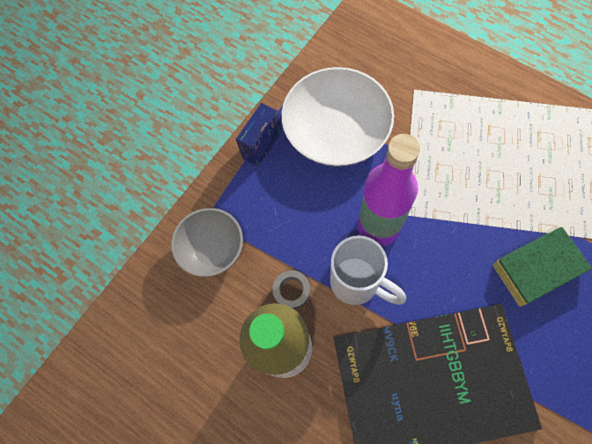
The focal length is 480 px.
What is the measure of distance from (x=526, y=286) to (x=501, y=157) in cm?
20.2

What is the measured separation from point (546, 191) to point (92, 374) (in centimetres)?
66.6

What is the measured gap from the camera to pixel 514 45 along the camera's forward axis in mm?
1467

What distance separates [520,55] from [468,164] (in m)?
0.98

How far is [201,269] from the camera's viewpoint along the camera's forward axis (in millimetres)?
651

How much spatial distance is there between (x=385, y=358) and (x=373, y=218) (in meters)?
0.18

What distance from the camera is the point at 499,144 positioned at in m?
0.70

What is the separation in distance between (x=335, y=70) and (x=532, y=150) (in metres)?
0.32

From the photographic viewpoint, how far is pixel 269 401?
60.2cm

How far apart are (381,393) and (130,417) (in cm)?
31.3

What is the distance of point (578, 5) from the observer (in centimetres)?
150.4

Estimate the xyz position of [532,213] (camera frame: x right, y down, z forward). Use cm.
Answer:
(33.5, -1.2, 66.1)

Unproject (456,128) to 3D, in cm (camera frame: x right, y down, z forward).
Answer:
(24.3, -14.2, 71.2)

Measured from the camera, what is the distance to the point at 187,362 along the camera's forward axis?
62.4cm

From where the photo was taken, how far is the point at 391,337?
60.5 cm

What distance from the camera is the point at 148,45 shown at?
154.3 centimetres

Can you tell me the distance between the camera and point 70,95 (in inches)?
58.87

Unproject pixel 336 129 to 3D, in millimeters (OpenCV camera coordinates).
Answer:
(61, -140, 719)
